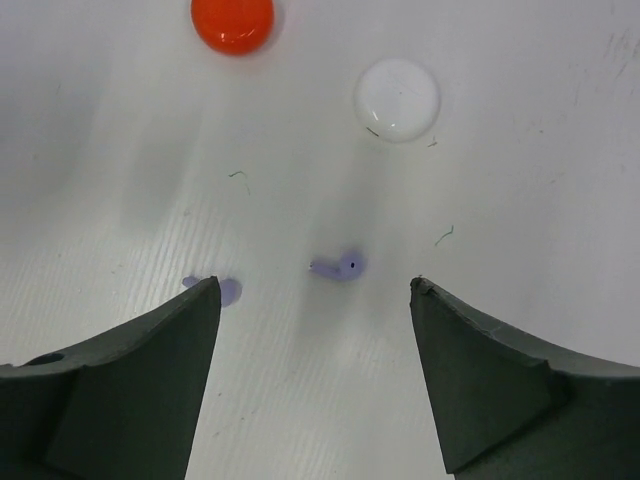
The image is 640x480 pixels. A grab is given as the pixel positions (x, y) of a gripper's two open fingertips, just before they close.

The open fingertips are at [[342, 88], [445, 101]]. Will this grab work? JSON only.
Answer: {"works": true}

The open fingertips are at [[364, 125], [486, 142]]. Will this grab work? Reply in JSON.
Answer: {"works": false, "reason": "finger_hits_object"}

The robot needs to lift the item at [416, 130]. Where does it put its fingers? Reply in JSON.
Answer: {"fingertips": [[344, 73], [442, 135]]}

